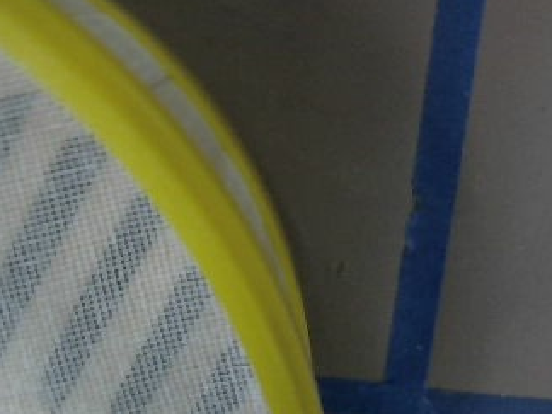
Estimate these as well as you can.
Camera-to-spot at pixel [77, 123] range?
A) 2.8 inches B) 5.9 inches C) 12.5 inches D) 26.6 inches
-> B) 5.9 inches
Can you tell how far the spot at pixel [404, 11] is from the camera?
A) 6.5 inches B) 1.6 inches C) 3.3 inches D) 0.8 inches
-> A) 6.5 inches
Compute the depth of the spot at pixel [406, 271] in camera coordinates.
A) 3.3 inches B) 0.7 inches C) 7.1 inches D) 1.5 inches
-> C) 7.1 inches
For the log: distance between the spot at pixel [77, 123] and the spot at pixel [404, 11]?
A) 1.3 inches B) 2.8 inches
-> B) 2.8 inches
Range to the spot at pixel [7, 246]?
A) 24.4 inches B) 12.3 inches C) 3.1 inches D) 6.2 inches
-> D) 6.2 inches
